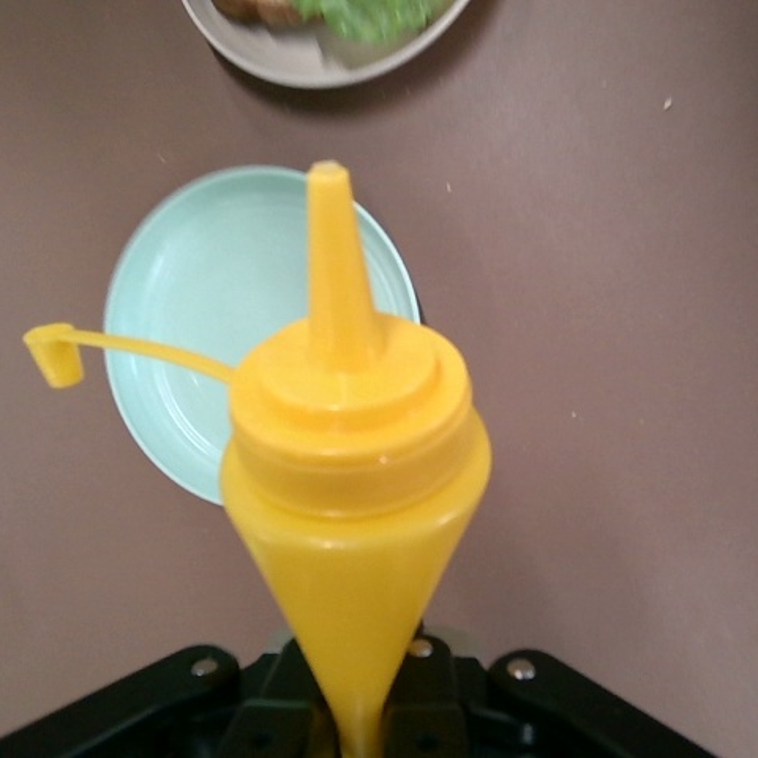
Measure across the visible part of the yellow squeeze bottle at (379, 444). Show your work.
Actual size ≈ 4.2 cm
Endpoints: (229, 518), (472, 400)
Size in pixels = √((472 - 229)² + (518 - 400)²) = 270 px
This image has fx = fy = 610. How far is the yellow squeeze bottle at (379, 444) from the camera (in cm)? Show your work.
Distance from the camera = focal length × actual size / size in pixels = 610 × 4.2 / 270 = 9.5 cm
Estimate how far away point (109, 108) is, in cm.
39.5
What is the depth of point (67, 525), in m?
0.42
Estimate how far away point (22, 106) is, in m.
0.41
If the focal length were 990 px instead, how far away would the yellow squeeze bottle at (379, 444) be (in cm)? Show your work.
Distance from the camera = focal length × actual size / size in pixels = 990 × 4.2 / 270 = 15.4 cm
